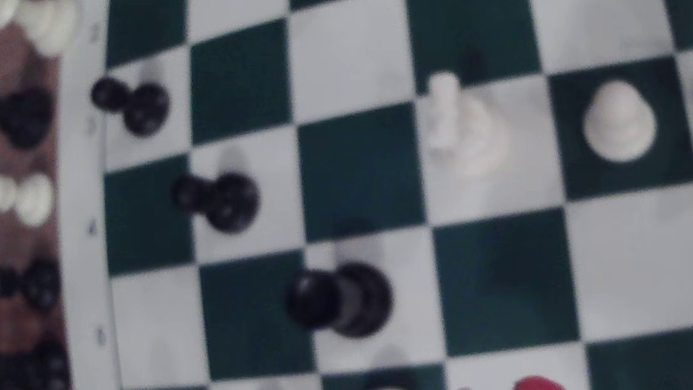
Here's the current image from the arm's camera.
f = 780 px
Query: Could you estimate how far the spot at column 220, row 13 is from the camera?
Result: The camera is 25.1cm from the spot at column 220, row 13.
Query: Which object lies further away from the lens, the spot at column 107, row 211 or the spot at column 383, row 249?
Result: I'd go with the spot at column 107, row 211.
Query: how far away is the spot at column 154, row 151 from the camera in this shot
Result: Close to 25.3cm.
Query: What's the distance from my viewpoint to the spot at column 211, row 218?
Result: Its depth is about 23.1cm.
Query: How far off is the spot at column 376, row 379 from whoever took this picture?
Result: Somewhere near 21.4cm.
